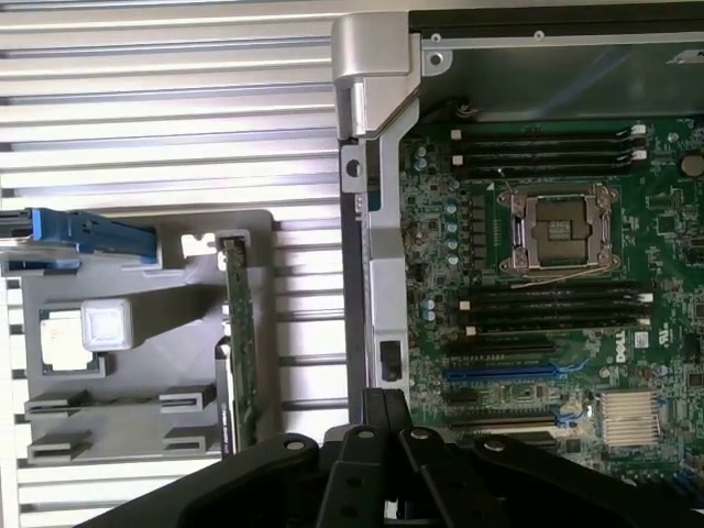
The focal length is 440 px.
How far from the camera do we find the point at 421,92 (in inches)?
11.15

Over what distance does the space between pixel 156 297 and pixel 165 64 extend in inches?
8.72

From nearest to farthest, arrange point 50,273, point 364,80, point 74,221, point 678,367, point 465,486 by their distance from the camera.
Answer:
point 465,486
point 364,80
point 74,221
point 50,273
point 678,367

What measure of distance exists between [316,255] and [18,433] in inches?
12.08

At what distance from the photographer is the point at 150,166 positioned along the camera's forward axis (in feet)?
1.238

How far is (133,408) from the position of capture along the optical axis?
1.223ft

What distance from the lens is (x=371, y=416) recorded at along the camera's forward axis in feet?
0.444

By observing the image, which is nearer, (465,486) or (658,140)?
(465,486)

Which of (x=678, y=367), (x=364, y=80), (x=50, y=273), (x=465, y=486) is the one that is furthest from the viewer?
(x=678, y=367)

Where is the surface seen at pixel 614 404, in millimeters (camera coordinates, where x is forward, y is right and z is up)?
(355, 216, -112)

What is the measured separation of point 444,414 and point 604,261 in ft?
0.594

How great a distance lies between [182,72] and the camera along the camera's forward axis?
14.79 inches

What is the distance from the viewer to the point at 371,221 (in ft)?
0.730

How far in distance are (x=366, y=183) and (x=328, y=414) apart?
0.235 meters

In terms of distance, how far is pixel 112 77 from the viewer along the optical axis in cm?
37.6

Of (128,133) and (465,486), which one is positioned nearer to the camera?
(465,486)

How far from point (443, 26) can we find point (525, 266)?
21.0cm

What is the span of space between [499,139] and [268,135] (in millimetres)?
195

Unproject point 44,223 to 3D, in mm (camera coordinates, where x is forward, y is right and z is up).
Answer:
(212, -152, 22)

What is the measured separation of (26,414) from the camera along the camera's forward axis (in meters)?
0.348

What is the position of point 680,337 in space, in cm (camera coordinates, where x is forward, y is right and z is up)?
(36.2, 27.6, -5.8)

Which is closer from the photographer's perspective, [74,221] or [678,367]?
[74,221]

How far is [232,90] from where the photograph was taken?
0.376 m
